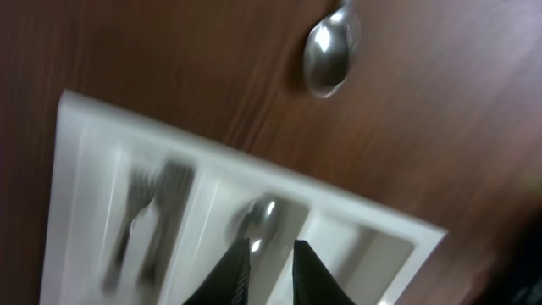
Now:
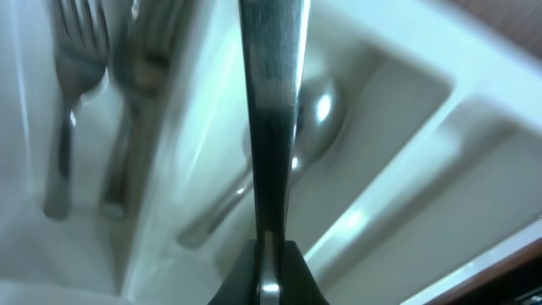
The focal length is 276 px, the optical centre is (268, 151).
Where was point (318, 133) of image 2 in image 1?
[269, 227]
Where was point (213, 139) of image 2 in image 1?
[209, 233]
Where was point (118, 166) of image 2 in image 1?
[153, 253]
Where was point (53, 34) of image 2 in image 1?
[129, 184]
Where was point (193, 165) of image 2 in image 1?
[197, 251]
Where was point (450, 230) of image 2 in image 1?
[364, 288]
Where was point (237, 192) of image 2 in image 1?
hidden
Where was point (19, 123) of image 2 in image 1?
[102, 229]
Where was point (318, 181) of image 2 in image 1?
[272, 257]
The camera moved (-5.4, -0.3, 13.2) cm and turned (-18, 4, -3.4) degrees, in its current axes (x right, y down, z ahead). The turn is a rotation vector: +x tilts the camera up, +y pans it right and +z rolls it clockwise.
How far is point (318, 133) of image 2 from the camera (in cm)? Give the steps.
Same point in image 1: (269, 227)
Lens distortion: small
Without the rotation = (269, 227) rotated by (18, -4, 3.4) degrees = (248, 138)
Shift in x = 248 - 318 = -70 px
Pixels from centre = 248 - 268 = -20 px
Depth = (focal length * move right - pixels from centre * move ahead) / shift = (276 * (-5.4) - (-20) * 13.2) / (-70) = (-1490.4 - (-264)) / (-70) = -1226.4 / (-70) = 17.5 cm
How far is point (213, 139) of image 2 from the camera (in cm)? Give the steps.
Same point in image 1: (209, 233)
Lens distortion: small
Without the rotation = (209, 233) rotated by (18, -4, 3.4) degrees = (189, 141)
Shift in x = 189 - 213 = -24 px
Pixels from centre = 189 - 268 = -79 px
Depth = (focal length * move right - pixels from centre * move ahead) / shift = (276 * (-5.4) - (-79) * 13.2) / (-24) = (-1490.4 - (-1042.8)) / (-24) = -447.6 / (-24) = 18.7 cm
